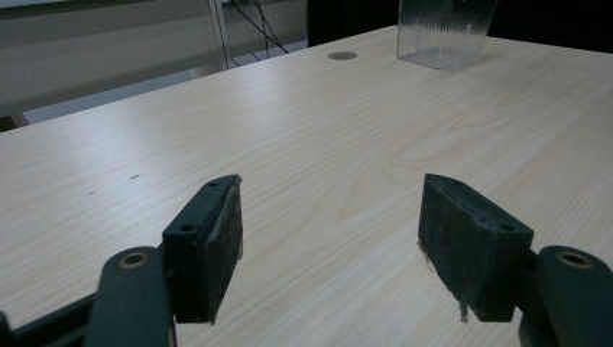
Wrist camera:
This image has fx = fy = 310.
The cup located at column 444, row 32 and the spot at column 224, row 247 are 42.5 centimeters apart.
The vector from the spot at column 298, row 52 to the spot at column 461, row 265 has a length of 51.9 centimeters.
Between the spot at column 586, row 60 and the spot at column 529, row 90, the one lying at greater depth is the spot at column 586, row 60.
